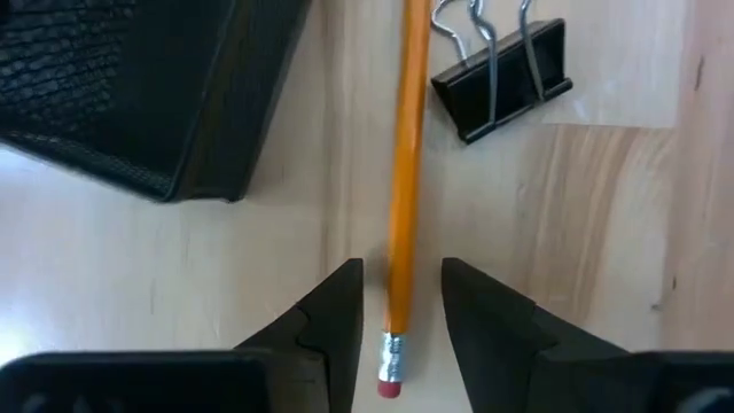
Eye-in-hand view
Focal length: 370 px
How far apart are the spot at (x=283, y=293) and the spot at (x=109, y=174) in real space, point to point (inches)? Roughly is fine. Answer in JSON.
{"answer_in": 2}

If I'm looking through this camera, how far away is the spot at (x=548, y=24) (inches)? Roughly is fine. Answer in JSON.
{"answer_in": 4}

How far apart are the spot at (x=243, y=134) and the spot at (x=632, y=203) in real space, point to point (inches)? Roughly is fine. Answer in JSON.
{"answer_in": 4}

